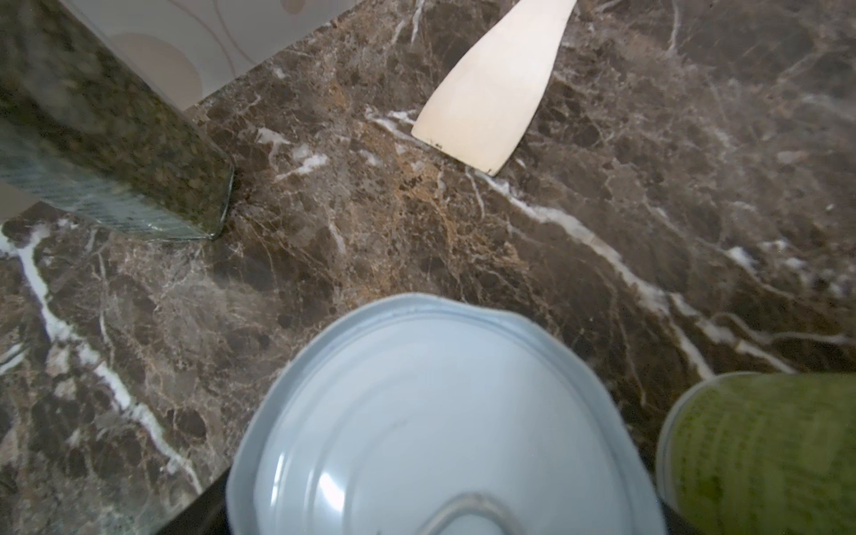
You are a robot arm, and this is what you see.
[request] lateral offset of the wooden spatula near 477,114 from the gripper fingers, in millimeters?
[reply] Measured sideways from the fingers, the position of the wooden spatula is 28 millimeters right.
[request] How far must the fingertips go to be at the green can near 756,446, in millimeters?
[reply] The gap between the jaw tips and the green can near 756,446 is about 85 millimeters.
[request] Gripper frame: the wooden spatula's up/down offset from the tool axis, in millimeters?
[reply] On the wrist cam picture, the wooden spatula is away from where the fingers aim, vertically, by 84 millimeters up.
